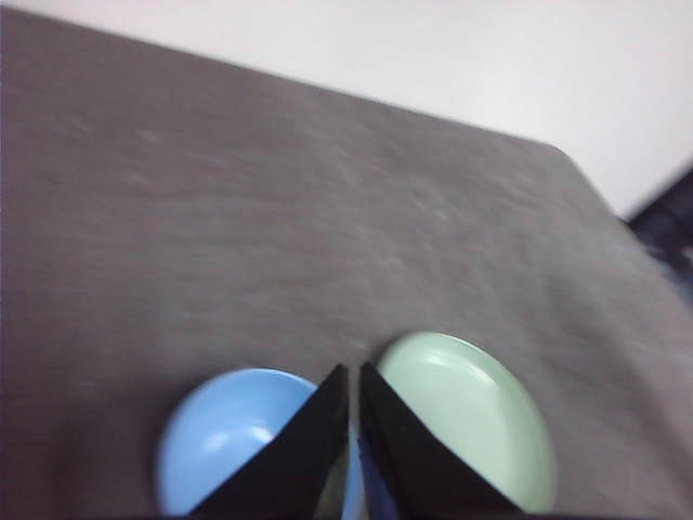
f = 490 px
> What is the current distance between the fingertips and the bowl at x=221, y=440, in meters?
0.280
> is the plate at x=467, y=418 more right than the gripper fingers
Yes
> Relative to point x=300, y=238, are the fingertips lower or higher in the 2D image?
Lower
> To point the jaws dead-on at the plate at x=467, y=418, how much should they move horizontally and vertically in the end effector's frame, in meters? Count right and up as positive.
0.114, -0.256
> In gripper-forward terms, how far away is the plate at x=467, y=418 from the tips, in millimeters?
310
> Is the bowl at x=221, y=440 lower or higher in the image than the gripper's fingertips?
Lower
